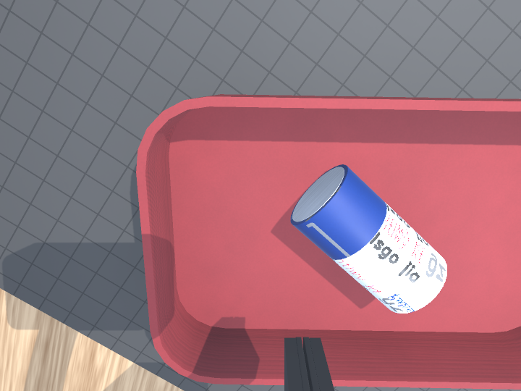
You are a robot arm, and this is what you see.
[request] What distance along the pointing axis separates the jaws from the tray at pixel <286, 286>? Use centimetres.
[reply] 6.8 centimetres
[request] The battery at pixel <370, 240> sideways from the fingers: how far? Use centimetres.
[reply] 2.8 centimetres to the right
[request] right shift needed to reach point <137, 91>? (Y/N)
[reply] N
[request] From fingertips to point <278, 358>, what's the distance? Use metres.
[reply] 0.061 metres
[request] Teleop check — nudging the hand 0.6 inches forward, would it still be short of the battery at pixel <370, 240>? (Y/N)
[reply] Y
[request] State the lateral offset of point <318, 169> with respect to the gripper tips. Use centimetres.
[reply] 1.2 centimetres to the right
